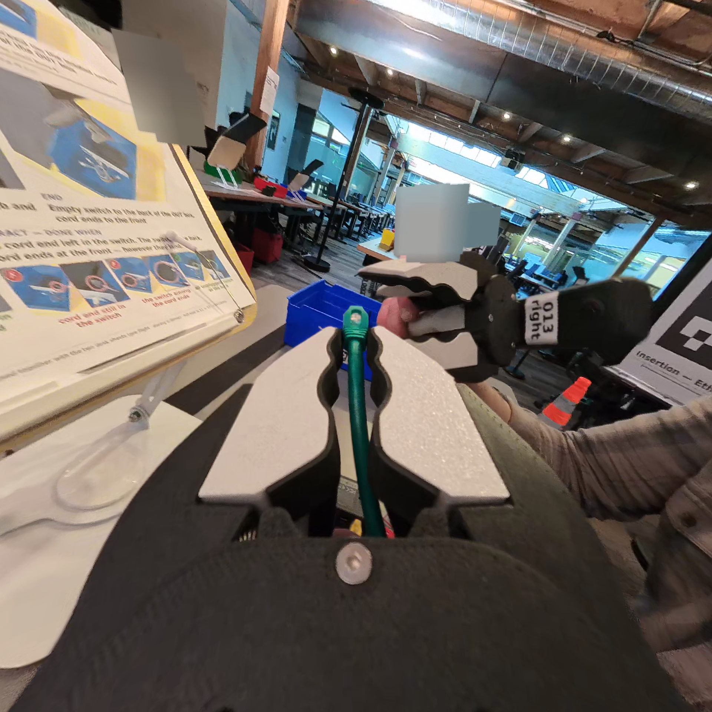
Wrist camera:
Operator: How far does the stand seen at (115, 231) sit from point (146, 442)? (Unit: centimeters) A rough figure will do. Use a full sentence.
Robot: Taking depth into account, point (146, 442) and the stand seen at (115, 231) are 23 centimeters apart.
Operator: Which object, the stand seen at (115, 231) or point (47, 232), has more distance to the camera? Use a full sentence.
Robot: Of the stand seen at (115, 231) and point (47, 232), the more distant from the viewpoint is the stand seen at (115, 231).
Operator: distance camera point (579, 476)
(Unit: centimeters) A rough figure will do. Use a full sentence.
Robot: The distance between the lens and point (579, 476) is 41 centimeters.
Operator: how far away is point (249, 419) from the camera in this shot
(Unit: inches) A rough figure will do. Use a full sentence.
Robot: Looking through the camera, point (249, 419) is about 3 inches away.
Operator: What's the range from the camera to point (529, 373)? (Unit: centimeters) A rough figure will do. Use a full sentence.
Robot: The camera is separated from point (529, 373) by 338 centimeters.
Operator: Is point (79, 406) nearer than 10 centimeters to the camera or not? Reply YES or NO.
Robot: NO
